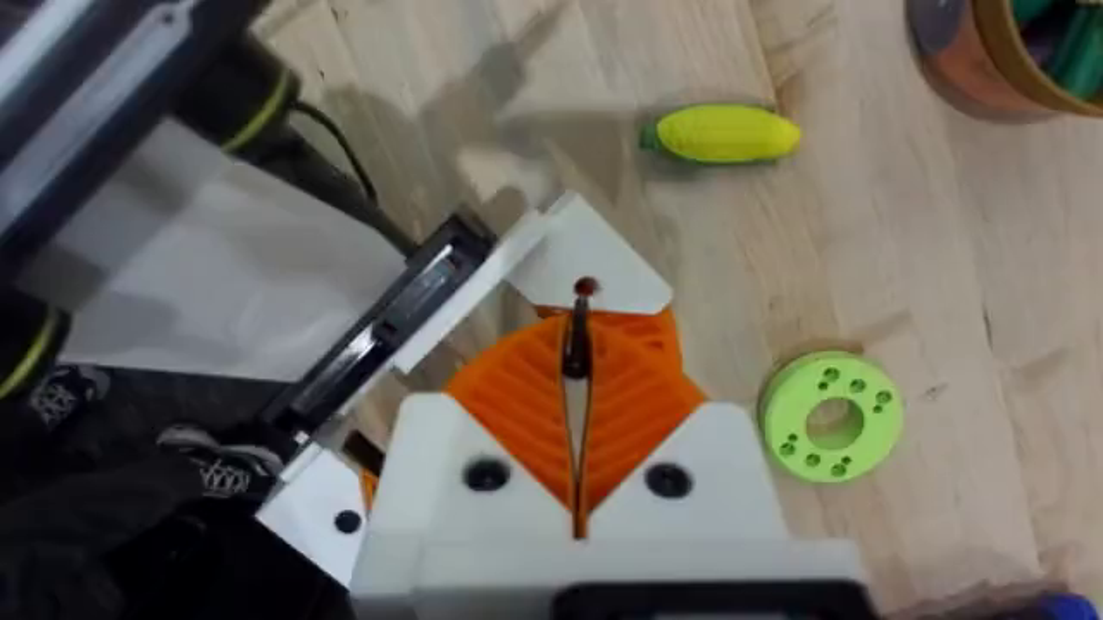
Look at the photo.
Any idea how wide the yellow vegetable is? (Unit: cm) Answer in JSON.
Answer:
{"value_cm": 3.3}
How do the orange bucket and the yellow vegetable compare, which is closer to the camera? Answer in JSON.
Answer:
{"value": "orange bucket"}
Give me the direct distance from the yellow vegetable at (x=724, y=131) to the orange bucket at (x=1017, y=54). (Unit: cm) Answer in JSON.
Answer:
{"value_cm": 13.0}
From end to end, how long is the yellow vegetable? (Unit: cm) Answer in JSON.
Answer:
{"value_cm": 9.0}
